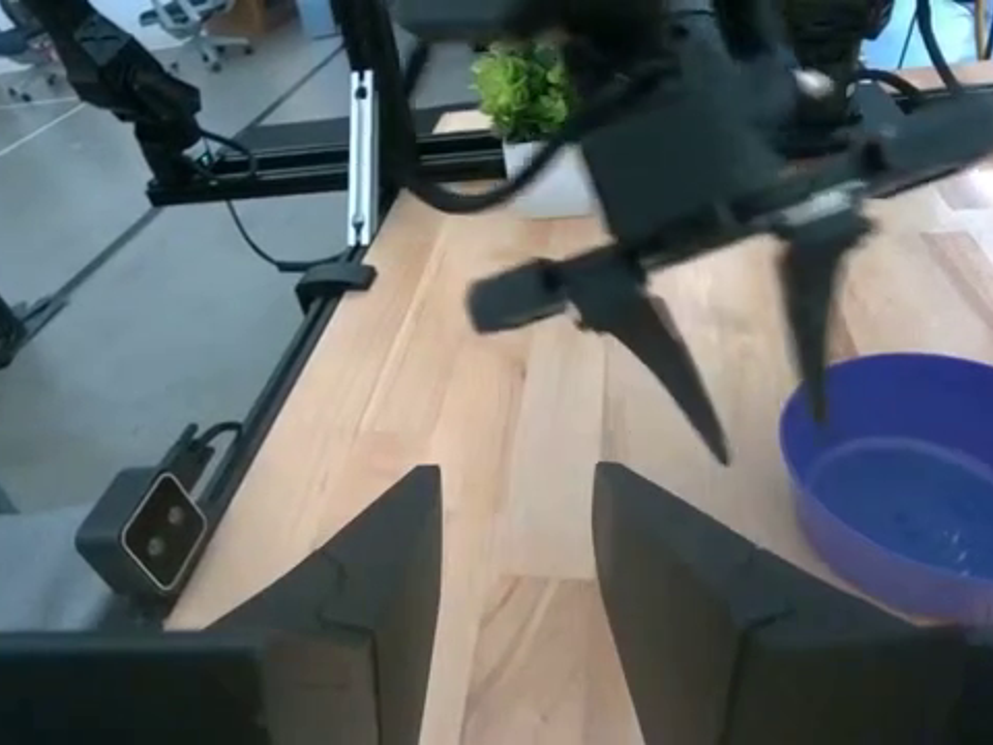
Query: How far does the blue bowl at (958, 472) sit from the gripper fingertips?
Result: The separation between the fingertips and the blue bowl at (958, 472) measures 282 millimeters.
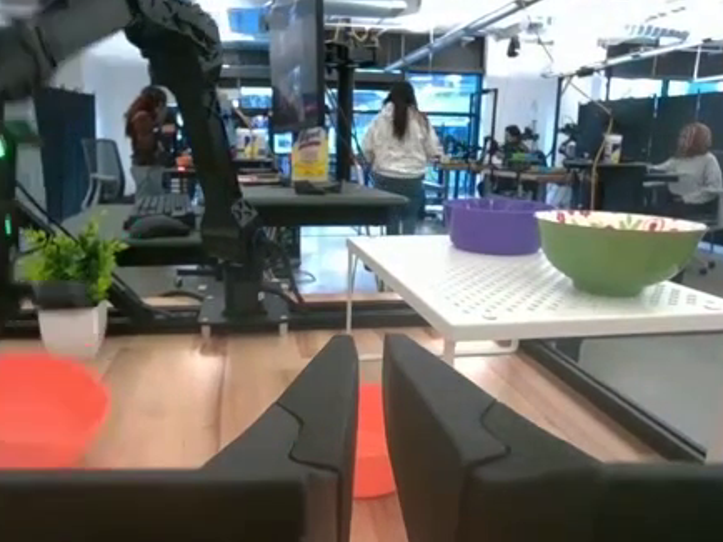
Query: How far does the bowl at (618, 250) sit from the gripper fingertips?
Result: The separation between the fingertips and the bowl at (618, 250) measures 325 millimeters.
